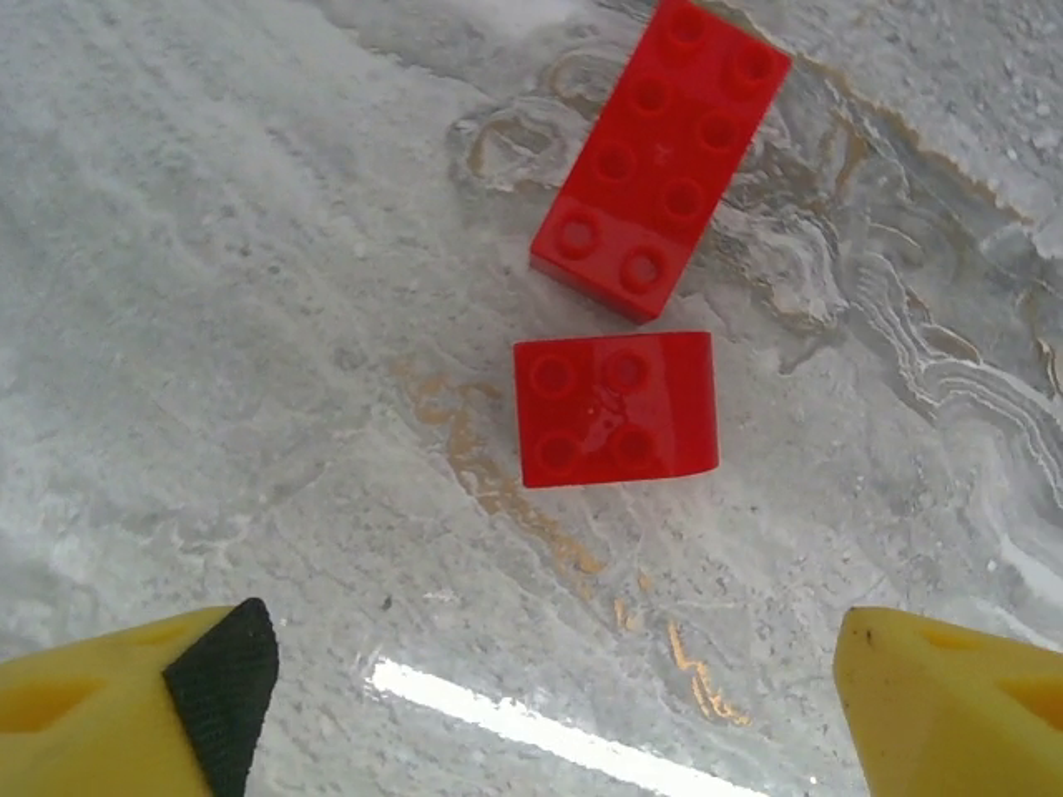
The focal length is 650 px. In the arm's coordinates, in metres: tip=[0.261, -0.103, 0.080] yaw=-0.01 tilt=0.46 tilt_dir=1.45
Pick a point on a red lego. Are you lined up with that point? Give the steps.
Red lego: pixel (622, 231)
Going straight down, the gripper lands at: (533, 545)
Offset right in the picture ≈ 0.017 m
Offset up in the picture ≈ 0.071 m
Picture right, in the arm's axes = (cos(yaw), sin(yaw)) = (cos(-0.01), sin(-0.01)) = (1.000, -0.010)
Picture up, in the arm's axes = (-sin(yaw), cos(yaw)) = (0.010, 1.000)
Move = offset right · picture right + offset up · picture up = 0.017 · (1.000, -0.010) + 0.071 · (0.010, 1.000) = (0.018, 0.071) m
Target = tip + move = (0.261, -0.103) + (0.018, 0.071) = (0.279, -0.032) m
Distance to move = √(0.018² + 0.071²) = 0.073 m
Lined up (within 0.02 m)? 0.073 ≥ 0.02, so no
